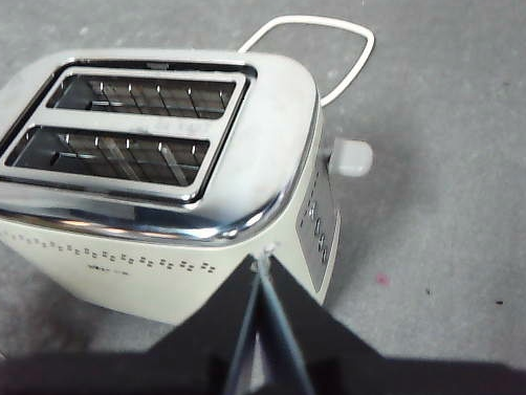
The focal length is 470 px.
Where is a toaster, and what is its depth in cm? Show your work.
Pixel: (135, 171)
Edges: (155, 318), (162, 49)
Size in pixels = √((162 − 155)² + (318 − 49)²) = 269 px
Physical size ≈ 22.2 cm
Distance = focal length × physical size ÷ size in pixels = 470 × 22.2 ÷ 269 = 38.8 cm
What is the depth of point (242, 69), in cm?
33.3
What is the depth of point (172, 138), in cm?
30.3
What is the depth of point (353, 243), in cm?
43.7
